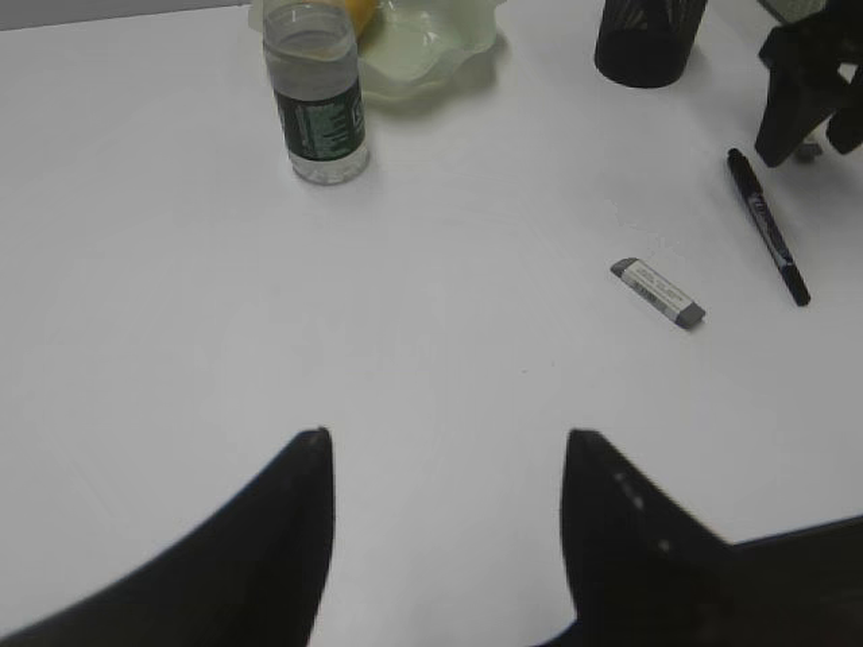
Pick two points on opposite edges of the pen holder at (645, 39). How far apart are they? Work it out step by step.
True size ~ 7.4 cm
Edge pixels: (598, 43), (692, 43)
Size in the image = 692 - 598 = 94 px
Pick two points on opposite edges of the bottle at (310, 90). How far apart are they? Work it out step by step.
True size ~ 5.5 cm
Edge pixels: (276, 94), (359, 85)
Size in the image = sqrt((359 - 276)**2 + (94 - 85)**2) = 83 px
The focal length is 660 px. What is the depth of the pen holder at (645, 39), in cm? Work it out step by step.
Depth = focal length * true size / size in the image = 660 * 7.4 / 94 = 52.0 cm
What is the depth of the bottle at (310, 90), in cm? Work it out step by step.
Depth = focal length * true size / size in the image = 660 * 5.5 / 83 = 43.7 cm
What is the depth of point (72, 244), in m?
0.458
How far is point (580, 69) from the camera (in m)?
0.575
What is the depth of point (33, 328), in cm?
41.6
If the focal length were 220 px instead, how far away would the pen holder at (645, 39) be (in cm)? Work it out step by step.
Depth = focal length * true size / size in the image = 220 * 7.4 / 94 = 17.3 cm
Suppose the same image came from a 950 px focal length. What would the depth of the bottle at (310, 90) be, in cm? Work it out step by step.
Depth = focal length * true size / size in the image = 950 * 5.5 / 83 = 63.0 cm
